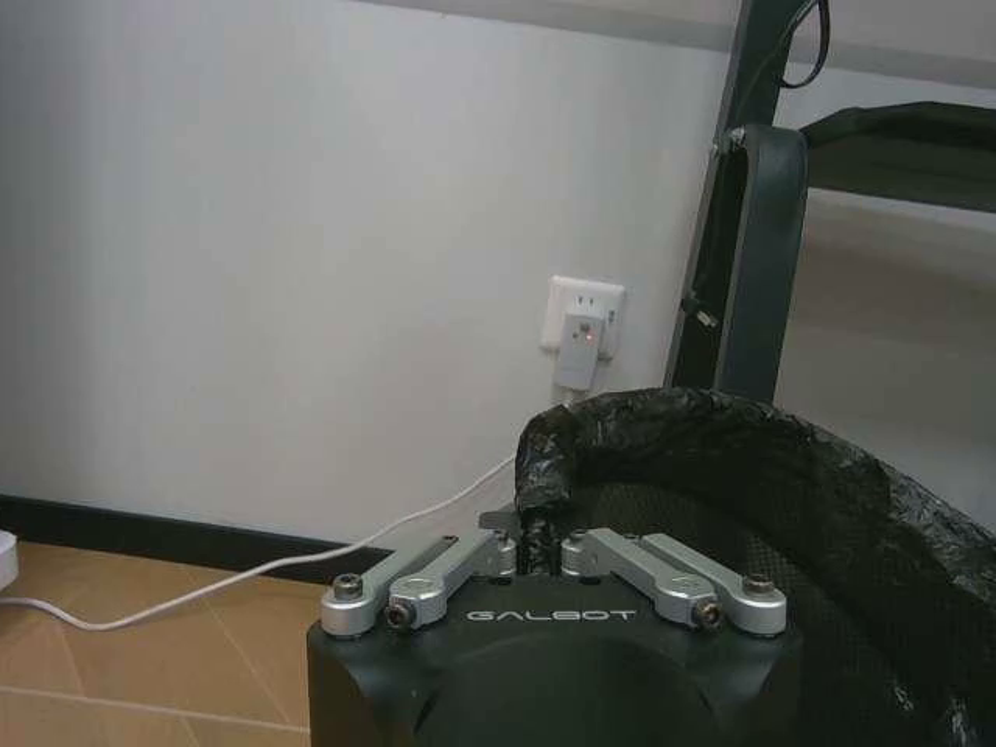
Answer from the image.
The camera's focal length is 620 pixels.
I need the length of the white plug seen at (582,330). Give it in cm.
Around 8 cm.

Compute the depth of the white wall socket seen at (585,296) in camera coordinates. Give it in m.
Around 0.70 m.

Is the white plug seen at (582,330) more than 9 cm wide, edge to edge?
No.

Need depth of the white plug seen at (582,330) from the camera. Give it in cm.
Around 68 cm.

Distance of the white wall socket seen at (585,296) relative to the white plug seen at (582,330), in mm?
Around 47 mm.

